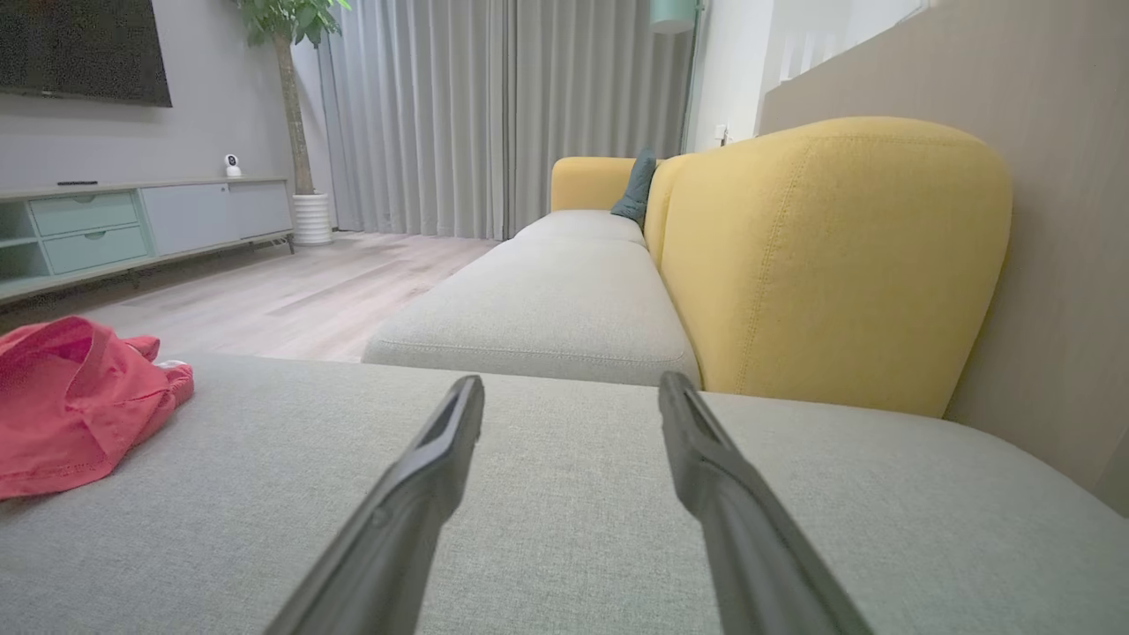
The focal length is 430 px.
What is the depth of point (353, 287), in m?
2.19
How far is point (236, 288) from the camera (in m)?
2.11
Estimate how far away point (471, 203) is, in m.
3.77
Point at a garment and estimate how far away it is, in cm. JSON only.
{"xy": [88, 395], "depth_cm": 32.4}
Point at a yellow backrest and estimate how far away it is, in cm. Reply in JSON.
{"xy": [841, 217], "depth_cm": 49.8}
